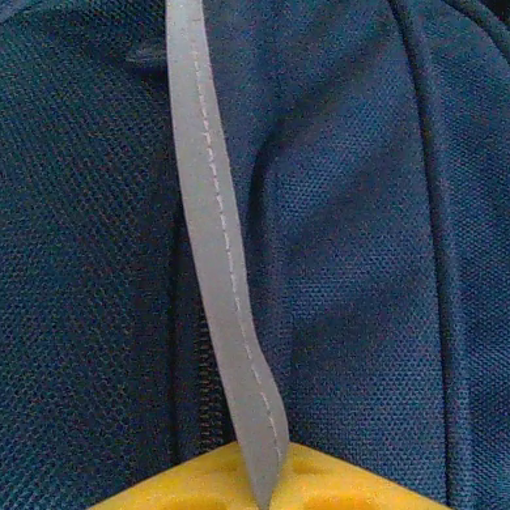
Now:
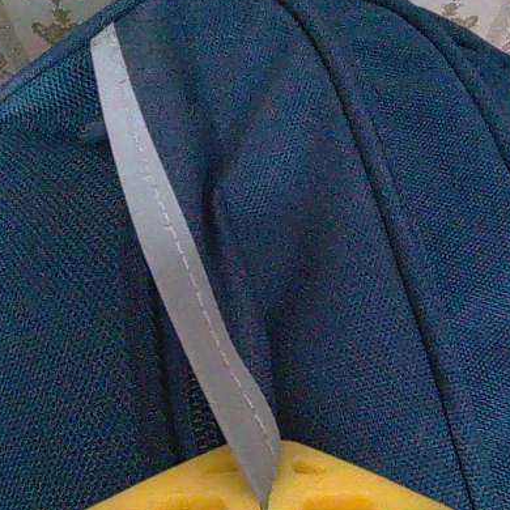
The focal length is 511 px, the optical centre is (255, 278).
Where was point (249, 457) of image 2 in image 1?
on the gripper
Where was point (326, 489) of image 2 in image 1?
on the gripper
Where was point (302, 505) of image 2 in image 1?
on the gripper
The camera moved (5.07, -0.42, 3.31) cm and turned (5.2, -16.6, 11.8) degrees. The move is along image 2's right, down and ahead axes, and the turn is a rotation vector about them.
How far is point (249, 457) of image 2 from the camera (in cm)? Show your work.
In image 1: it moves with the camera, so can't triangulate
Estimated depth ≈ 7.5 cm
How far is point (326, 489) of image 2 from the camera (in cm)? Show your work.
In image 1: it moves with the camera, so can't triangulate
Estimated depth ≈ 7.2 cm
